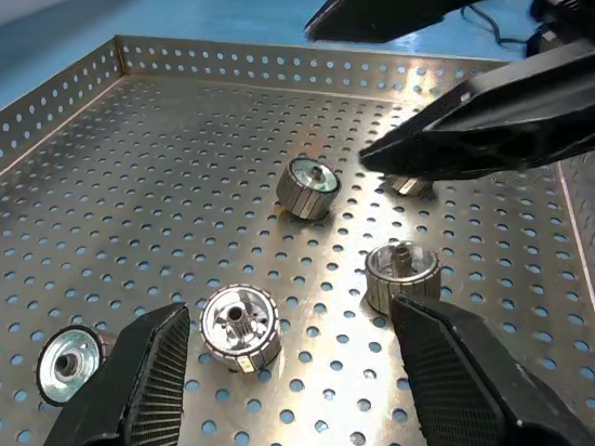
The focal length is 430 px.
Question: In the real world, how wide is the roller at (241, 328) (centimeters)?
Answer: around 3.8 centimeters

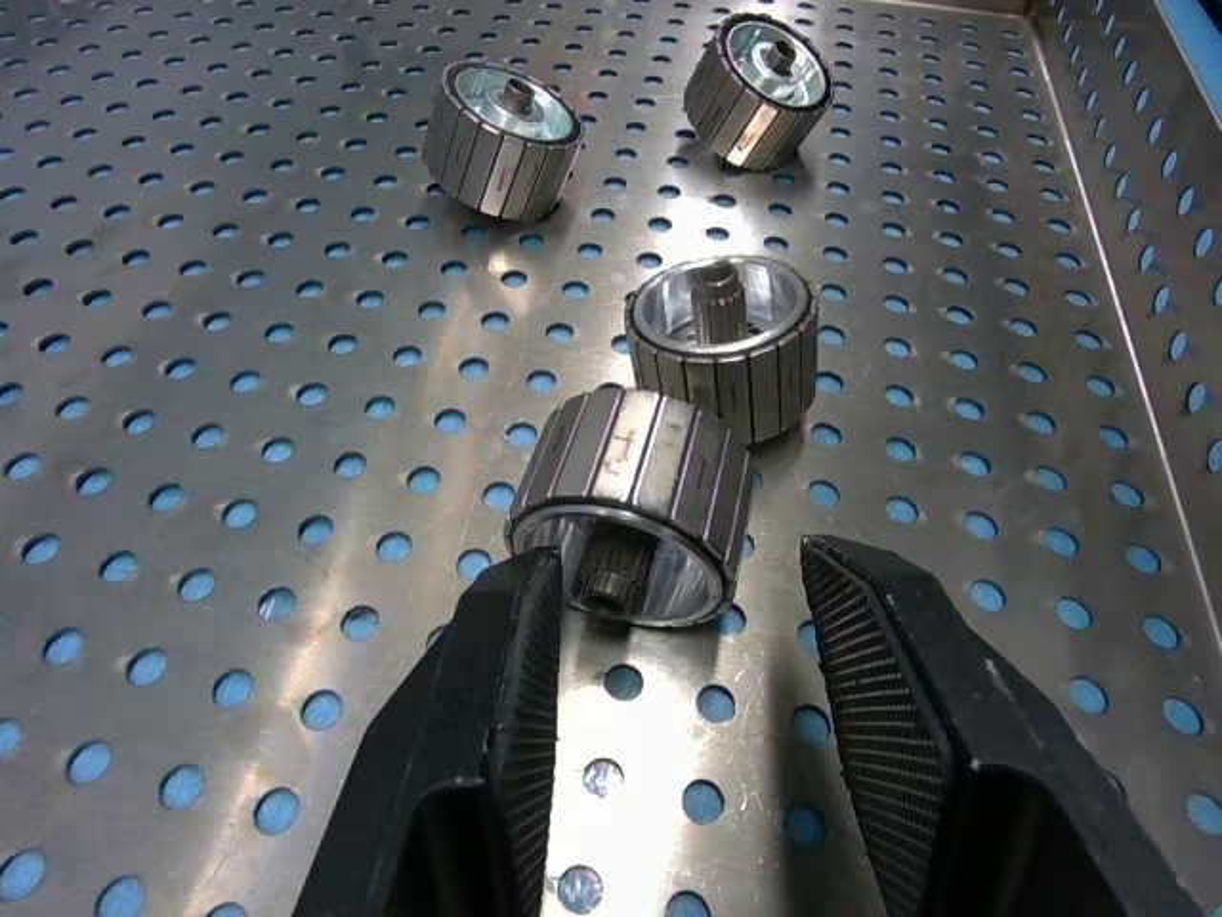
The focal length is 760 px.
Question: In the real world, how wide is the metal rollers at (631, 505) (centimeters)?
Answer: around 3.5 centimeters

